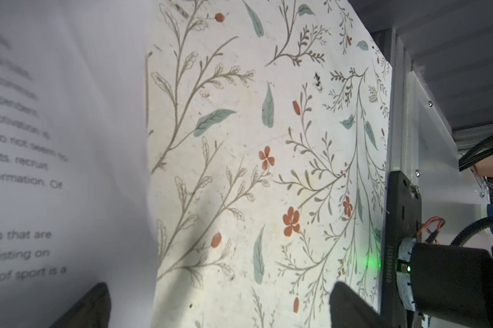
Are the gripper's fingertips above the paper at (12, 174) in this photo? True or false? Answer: False.
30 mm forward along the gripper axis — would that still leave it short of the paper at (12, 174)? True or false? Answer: False.
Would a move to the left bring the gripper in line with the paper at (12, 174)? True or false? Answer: True.
